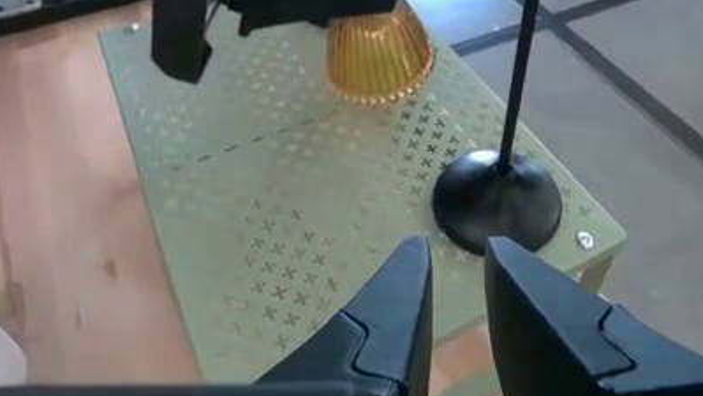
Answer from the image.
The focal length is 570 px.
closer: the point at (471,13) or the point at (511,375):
The point at (511,375).
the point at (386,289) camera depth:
8.3 cm.
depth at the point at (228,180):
32.6 cm.
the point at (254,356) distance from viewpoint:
25.8 cm.
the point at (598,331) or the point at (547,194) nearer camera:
The point at (598,331).
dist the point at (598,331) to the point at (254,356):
21.1 cm.
